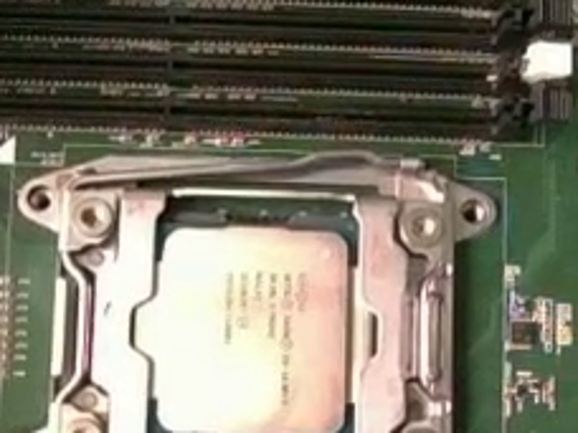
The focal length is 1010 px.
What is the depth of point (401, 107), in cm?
21.8
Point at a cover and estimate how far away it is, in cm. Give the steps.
Pixel: (427, 338)
Opposite edges: (58, 334), (453, 338)
Apparent size = sqrt((453 - 58)^2 + (338 - 334)^2) = 395 px
True size ≈ 8.3 cm
Depth = focal length * true size / apparent size = 1010 * 8.3 / 395 = 21.2 cm
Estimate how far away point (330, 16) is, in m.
0.220
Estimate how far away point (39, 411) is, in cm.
21.2
